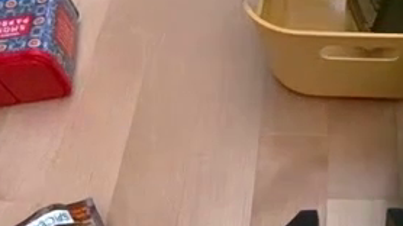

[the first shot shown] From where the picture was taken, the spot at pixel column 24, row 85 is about 0.377 metres away.
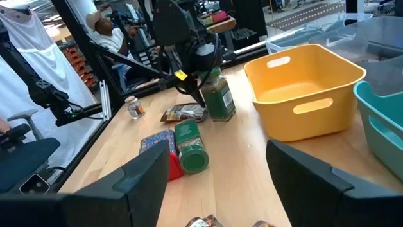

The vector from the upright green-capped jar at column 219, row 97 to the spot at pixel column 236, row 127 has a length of 0.067 metres.
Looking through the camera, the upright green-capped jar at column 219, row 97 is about 0.401 metres away.
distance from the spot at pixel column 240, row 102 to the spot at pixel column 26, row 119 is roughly 1.933 metres
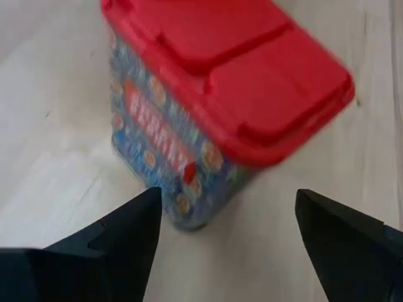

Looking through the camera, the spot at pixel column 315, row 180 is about 0.175 metres away.
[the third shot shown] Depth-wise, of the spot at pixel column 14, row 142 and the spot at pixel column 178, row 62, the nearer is the spot at pixel column 178, row 62.
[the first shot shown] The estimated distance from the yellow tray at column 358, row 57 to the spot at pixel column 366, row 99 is 0.057 metres.
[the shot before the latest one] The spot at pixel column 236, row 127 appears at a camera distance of 0.404 metres.
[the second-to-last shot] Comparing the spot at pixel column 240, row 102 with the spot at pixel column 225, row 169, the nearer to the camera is the spot at pixel column 225, row 169.
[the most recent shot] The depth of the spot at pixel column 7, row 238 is 0.115 metres.
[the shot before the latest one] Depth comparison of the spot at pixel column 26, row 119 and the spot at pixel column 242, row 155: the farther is the spot at pixel column 26, row 119.
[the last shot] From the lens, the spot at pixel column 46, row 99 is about 0.150 metres away.
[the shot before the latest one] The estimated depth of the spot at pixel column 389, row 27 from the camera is 0.407 metres.
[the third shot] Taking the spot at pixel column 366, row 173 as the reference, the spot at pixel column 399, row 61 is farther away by 0.081 metres.
